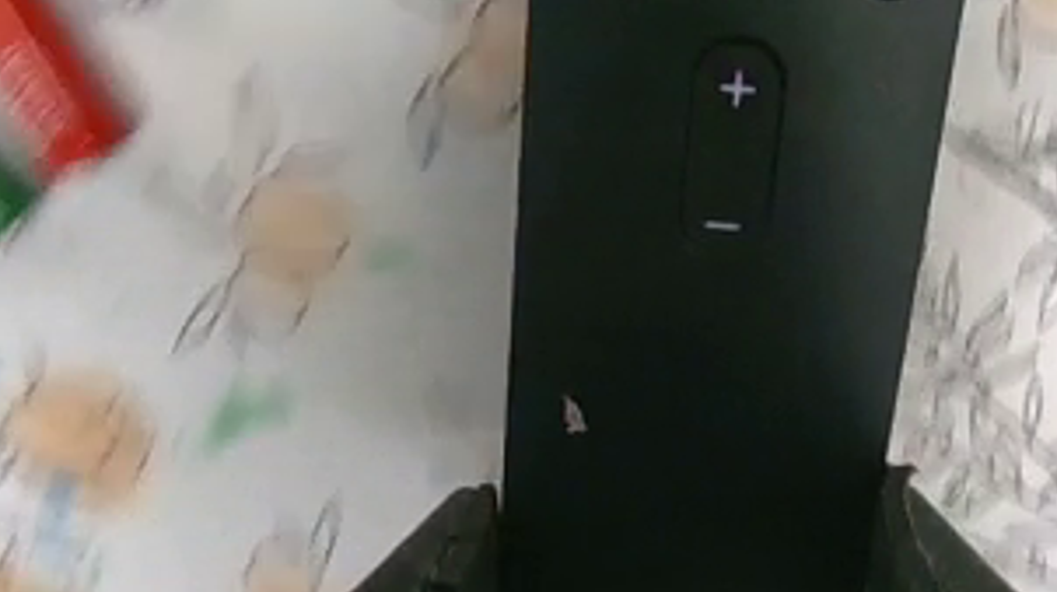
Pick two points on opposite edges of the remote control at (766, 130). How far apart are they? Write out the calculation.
True span ~ 3.6 cm
Edges: (527, 116), (936, 140)
Span in pixels = sqrt((936 - 527)**2 + (140 - 116)**2) = 410 px
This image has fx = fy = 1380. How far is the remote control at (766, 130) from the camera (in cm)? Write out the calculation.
Depth = focal length * true span / span in pixels = 1380 * 3.6 / 410 = 12.1 cm
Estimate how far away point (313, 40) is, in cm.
15.3
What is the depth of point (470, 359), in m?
0.169
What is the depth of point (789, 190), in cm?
12.4
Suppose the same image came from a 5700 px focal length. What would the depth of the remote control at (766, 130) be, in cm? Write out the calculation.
Depth = focal length * true span / span in pixels = 5700 * 3.6 / 410 = 50.0 cm
